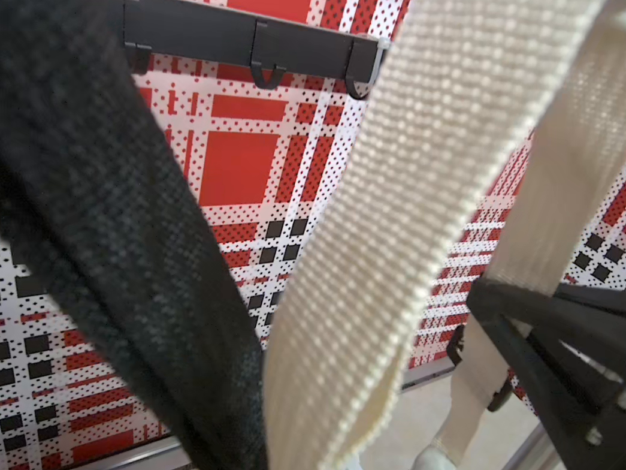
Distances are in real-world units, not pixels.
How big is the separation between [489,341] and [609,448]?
65mm

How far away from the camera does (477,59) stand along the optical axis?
5.9 centimetres

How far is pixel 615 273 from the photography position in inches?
25.76

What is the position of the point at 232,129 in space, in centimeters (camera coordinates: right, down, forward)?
(-7.0, -8.4, 34.2)

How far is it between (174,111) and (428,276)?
0.958 ft

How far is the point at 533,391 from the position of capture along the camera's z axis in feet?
0.566

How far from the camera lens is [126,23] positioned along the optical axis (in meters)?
0.222

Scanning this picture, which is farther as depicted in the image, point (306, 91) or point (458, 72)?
point (306, 91)

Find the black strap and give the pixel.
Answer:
(52,159)

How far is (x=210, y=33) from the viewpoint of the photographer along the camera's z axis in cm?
25.1

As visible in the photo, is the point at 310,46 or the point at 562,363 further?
the point at 310,46

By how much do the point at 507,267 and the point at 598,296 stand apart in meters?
0.032

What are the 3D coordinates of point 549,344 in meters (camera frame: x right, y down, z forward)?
(0.097, 0.043, 0.176)

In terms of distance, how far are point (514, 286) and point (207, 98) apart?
0.818ft

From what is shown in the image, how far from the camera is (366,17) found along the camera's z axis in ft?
1.139

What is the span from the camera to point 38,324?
347 millimetres

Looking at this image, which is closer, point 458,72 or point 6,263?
point 458,72

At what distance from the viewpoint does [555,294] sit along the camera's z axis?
0.552 ft
